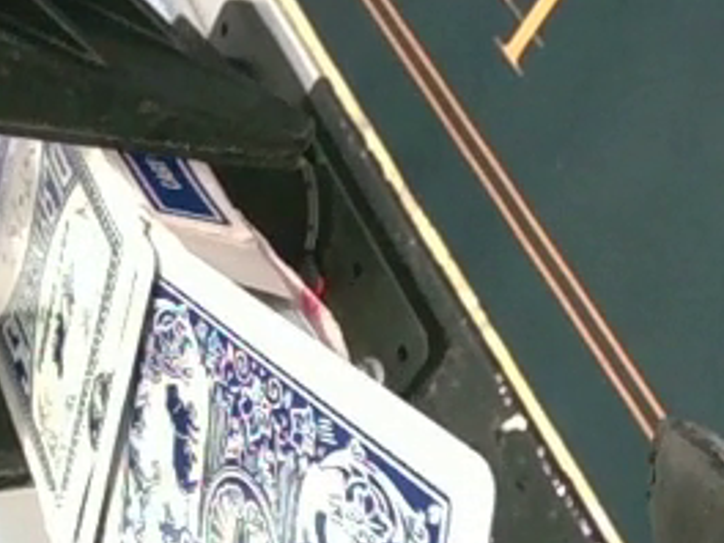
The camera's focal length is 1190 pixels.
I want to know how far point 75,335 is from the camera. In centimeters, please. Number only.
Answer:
18.6
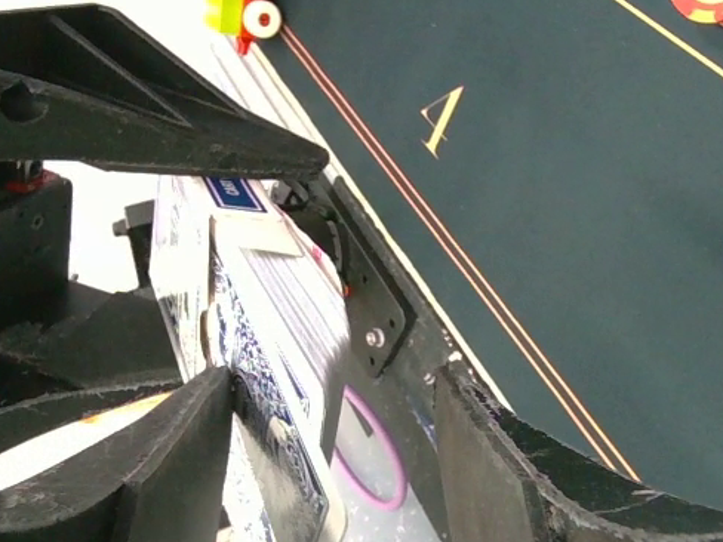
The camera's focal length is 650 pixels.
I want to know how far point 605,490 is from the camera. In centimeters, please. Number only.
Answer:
7.7
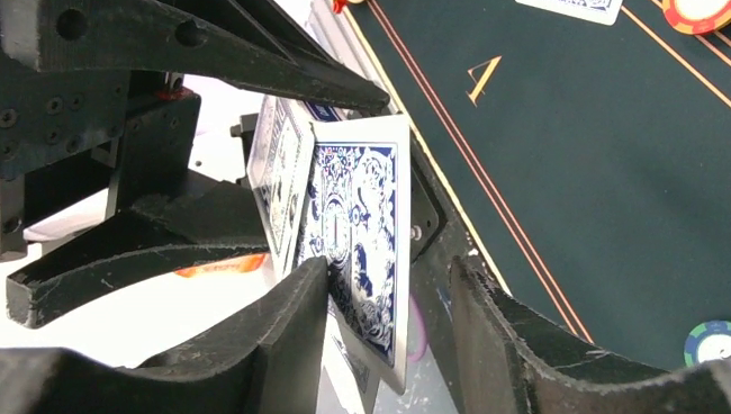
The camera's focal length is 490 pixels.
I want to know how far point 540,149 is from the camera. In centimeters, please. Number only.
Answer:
33.0
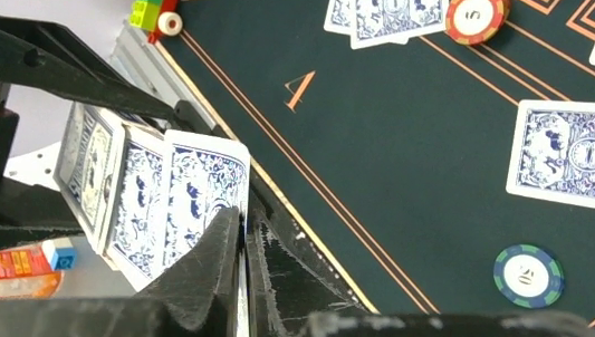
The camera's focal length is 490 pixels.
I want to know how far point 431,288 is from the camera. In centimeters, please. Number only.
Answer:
37.8
